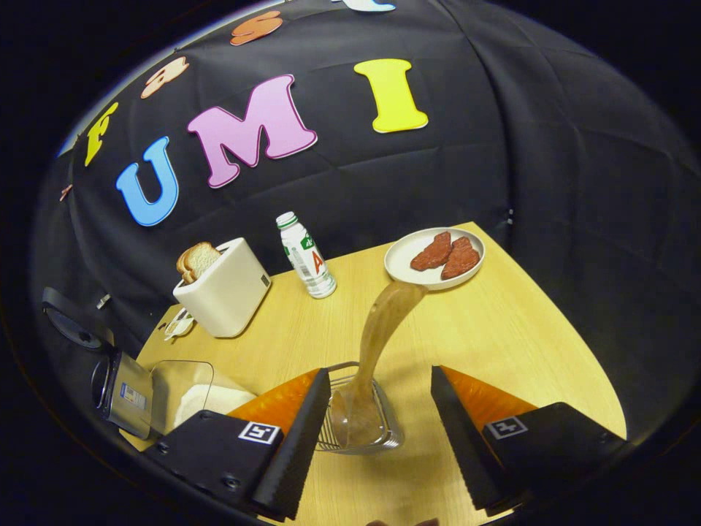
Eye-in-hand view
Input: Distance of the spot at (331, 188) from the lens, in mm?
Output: That's 638 mm.
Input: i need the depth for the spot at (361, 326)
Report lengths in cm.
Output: Depth: 37 cm.
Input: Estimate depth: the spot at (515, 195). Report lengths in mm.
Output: Approximately 618 mm.
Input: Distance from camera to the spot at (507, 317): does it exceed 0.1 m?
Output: Yes.
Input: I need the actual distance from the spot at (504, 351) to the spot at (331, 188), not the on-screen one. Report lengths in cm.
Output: Roughly 60 cm.
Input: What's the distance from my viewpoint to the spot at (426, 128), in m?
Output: Looks like 0.54 m.
